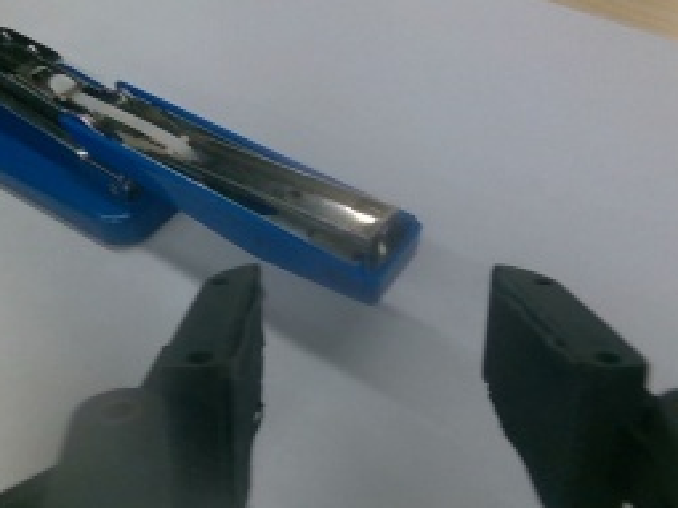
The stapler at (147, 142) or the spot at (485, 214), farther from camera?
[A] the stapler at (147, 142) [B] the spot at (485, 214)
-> B
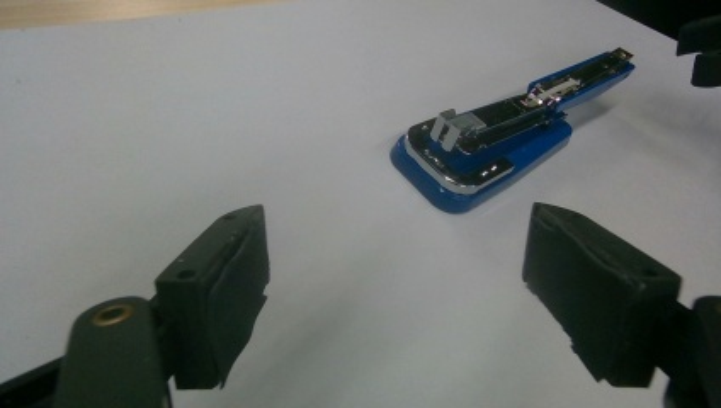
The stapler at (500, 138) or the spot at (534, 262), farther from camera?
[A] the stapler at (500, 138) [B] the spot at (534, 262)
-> A
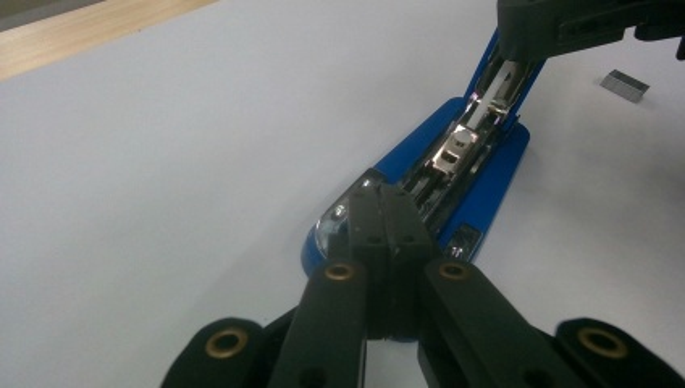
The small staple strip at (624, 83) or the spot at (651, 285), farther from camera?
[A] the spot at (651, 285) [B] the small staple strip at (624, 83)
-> B
